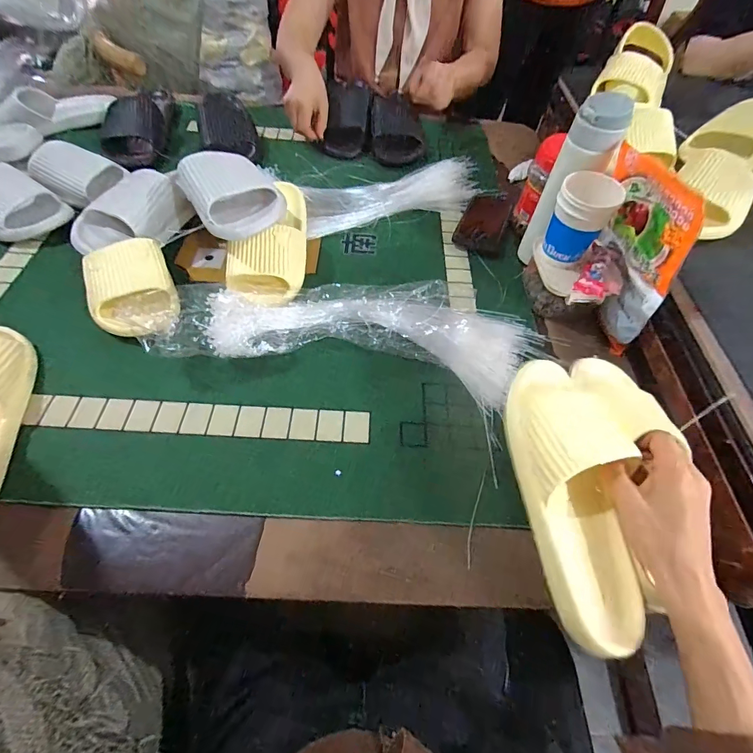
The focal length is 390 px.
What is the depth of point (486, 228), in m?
0.678
